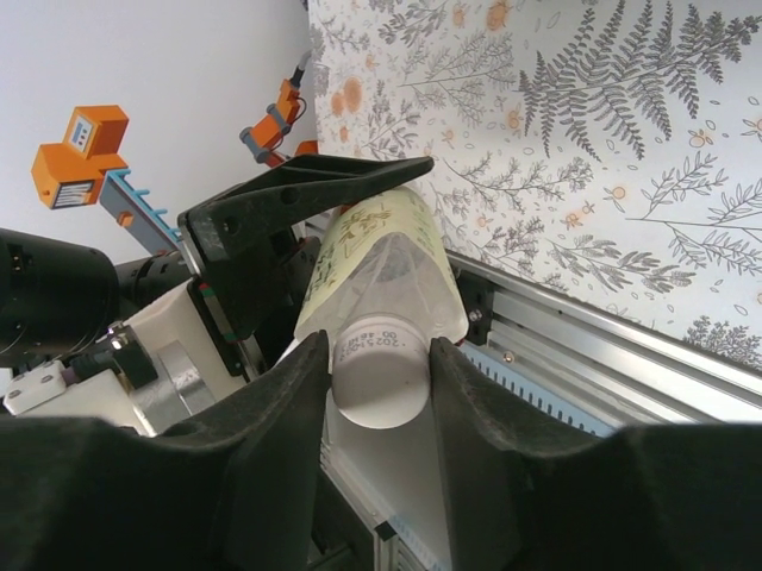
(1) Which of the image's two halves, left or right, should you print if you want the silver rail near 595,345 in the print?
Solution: Right
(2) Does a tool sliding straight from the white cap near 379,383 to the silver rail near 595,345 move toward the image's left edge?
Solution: No
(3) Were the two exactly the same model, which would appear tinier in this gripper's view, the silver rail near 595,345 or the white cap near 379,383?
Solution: The silver rail
